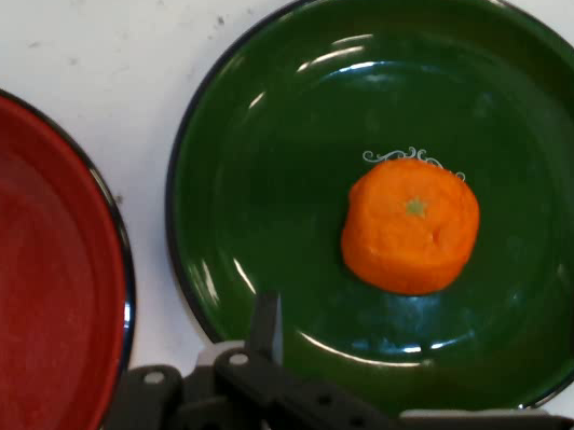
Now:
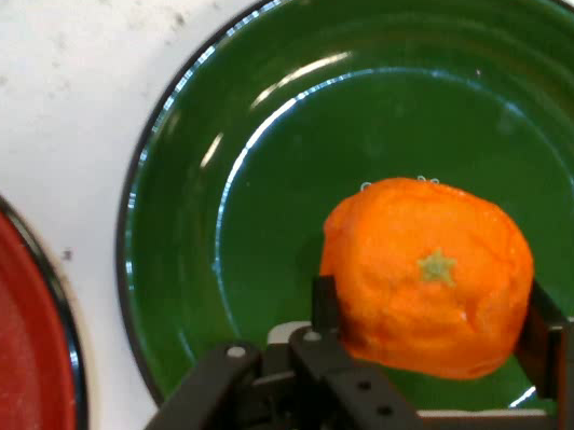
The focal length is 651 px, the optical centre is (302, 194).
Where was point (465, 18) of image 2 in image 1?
[449, 24]
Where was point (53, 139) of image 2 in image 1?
[114, 109]
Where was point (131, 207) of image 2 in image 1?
[181, 153]
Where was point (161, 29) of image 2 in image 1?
[205, 27]
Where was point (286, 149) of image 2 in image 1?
[303, 122]
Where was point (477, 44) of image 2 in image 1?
[458, 45]
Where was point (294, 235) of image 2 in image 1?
[307, 189]
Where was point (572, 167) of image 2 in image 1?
[533, 143]
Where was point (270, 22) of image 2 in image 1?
[295, 19]
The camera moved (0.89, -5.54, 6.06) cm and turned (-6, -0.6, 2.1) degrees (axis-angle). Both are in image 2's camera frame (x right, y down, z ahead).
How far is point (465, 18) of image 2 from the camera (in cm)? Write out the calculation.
Same point in image 1: (449, 24)
Lens distortion: small
With the camera's turn undone = (449, 24) rotated by (6, 0.6, -2.1) degrees = (454, -57)
Disparity in y = -57 − 18 = -75 px
Pixels from centre = -57 − 194 = -251 px
Depth = (focal length × move down − pixels from centre × move ahead) / disparity = (651 × (-5.54) − (-251) × 6.06) / (-75) = (-3606.54 − (-1521.06)) / (-75) = -2085.48 / (-75) = 27.8 cm
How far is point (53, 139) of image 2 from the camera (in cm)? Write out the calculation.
Same point in image 1: (114, 109)
Lens distortion: small
With the camera's turn undone = (114, 109) rotated by (6, 0.6, -2.1) degrees = (114, 46)
Disparity in y = 46 − 139 = -93 px
Pixels from centre = 46 − 194 = -148 px
Depth = (focal length × move down − pixels from centre × move ahead) / disparity = (651 × (-5.54) − (-148) × 6.06) / (-93) = (-3606.54 − (-896.88)) / (-93) = -2709.66 / (-93) = 29.1 cm
